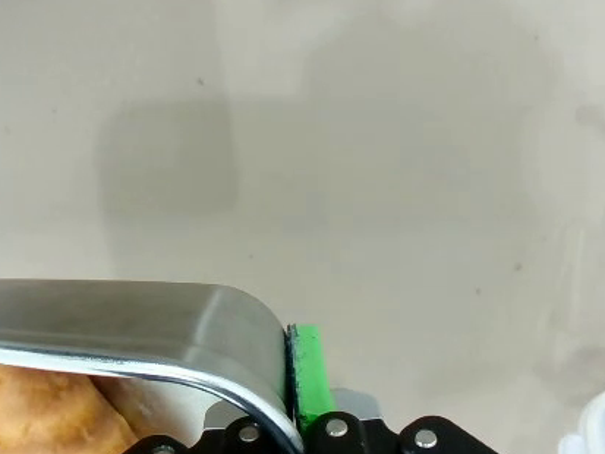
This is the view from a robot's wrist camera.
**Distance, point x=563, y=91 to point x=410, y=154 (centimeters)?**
About 8.5cm.

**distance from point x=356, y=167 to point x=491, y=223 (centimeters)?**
Approximately 7.6cm.

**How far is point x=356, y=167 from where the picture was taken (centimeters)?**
I'd say 26.4cm.

